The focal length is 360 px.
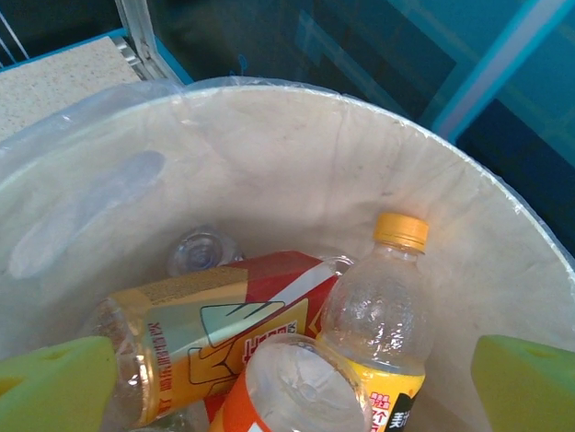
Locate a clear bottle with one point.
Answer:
(199, 251)

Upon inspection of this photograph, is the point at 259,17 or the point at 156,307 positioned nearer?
the point at 156,307

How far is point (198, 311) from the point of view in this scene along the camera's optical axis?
0.190 m

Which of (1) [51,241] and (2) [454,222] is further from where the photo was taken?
(2) [454,222]

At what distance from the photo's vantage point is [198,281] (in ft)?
0.681

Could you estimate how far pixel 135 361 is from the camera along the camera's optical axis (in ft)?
0.554

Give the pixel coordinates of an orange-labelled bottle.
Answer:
(286,391)

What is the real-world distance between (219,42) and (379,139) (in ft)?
1.063

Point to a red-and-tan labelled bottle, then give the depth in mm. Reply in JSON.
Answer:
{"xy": [199, 336], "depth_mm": 182}

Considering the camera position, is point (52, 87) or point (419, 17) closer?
point (419, 17)

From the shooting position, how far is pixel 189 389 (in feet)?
0.595

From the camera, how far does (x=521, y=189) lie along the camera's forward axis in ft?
0.701

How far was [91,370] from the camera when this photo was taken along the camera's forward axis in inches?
3.25

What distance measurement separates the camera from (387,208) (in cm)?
22.3

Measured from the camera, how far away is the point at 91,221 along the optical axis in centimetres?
18.4

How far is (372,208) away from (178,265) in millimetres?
136

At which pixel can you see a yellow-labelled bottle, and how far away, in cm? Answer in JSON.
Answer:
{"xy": [389, 313], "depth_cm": 20.0}

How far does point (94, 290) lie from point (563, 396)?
21.8 cm

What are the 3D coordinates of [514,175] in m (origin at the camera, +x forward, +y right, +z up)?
(0.212, 0.135, 0.024)

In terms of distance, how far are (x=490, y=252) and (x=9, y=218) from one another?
8.48 inches

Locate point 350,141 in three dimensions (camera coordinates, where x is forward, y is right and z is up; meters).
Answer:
(0.197, 0.035, 0.041)
